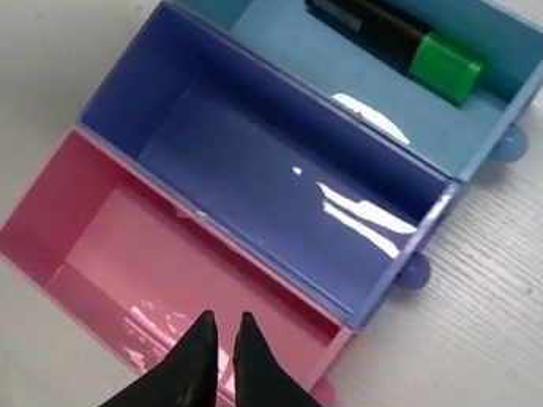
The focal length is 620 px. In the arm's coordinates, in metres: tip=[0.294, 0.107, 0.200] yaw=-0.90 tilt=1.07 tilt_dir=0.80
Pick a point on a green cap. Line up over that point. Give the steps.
Green cap: pixel (444, 63)
Spot straight below the gripper: (318, 346)
Offset right in the image ≈ 0.067 m
Offset up in the image ≈ 0.141 m
Image right, in the arm's axes = (cos(yaw), sin(yaw)) = (cos(-0.90), sin(-0.90)) = (0.622, -0.783)
Image up, in the arm's axes = (-sin(yaw), cos(yaw)) = (0.783, 0.622)
Move = offset right × image right + offset up × image up = 0.067 × (0.622, -0.783) + 0.141 × (0.783, 0.622) = (0.152, 0.035) m
New position = tip + move = (0.294, 0.107) + (0.152, 0.035) = (0.446, 0.142) m
Distance to move = √(0.152² + 0.035²) = 0.156 m
Lined up already (within 0.02 m)? 0.156 ≥ 0.02, so no
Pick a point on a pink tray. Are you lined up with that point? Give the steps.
Pink tray: pixel (117, 253)
Spot straight below the gripper: (318, 346)
Offset right in the image ≈ -0.116 m
Offset up in the image ≈ 0.053 m
Image right, in the arm's axes = (cos(yaw), sin(yaw)) = (cos(-0.90), sin(-0.90)) = (0.622, -0.783)
Image up, in the arm's axes = (-sin(yaw), cos(yaw)) = (0.783, 0.622)
Move = offset right × image right + offset up × image up = -0.116 × (0.622, -0.783) + 0.053 × (0.783, 0.622) = (-0.031, 0.124) m
New position = tip + move = (0.294, 0.107) + (-0.031, 0.124) = (0.263, 0.231) m
Distance to move = √((-0.031)² + 0.124²) = 0.128 m
Lined up (within 0.02 m)? 0.128 ≥ 0.02, so no
